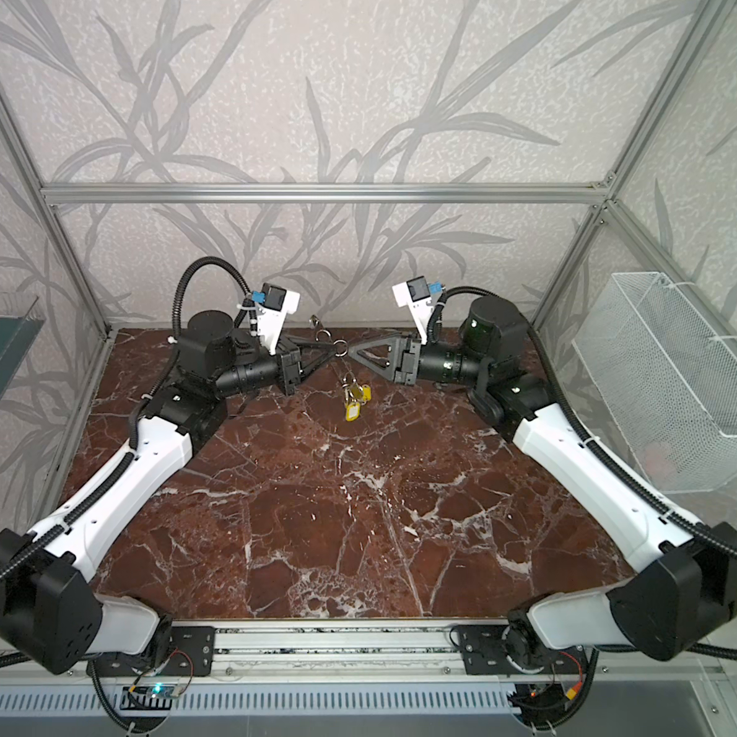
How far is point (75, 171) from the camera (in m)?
0.948
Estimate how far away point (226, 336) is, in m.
0.556
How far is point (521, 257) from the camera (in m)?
1.133
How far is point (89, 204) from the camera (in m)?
1.009
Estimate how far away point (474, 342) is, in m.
0.582
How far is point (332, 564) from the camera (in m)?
0.848
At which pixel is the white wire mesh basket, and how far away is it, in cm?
(682, 425), 79.0 cm
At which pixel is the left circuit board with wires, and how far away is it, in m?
(173, 675), 0.723 m
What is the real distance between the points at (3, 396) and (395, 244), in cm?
85.9
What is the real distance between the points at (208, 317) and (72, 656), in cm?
38.1
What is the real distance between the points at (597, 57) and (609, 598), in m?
0.878
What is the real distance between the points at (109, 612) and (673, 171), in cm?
115.2
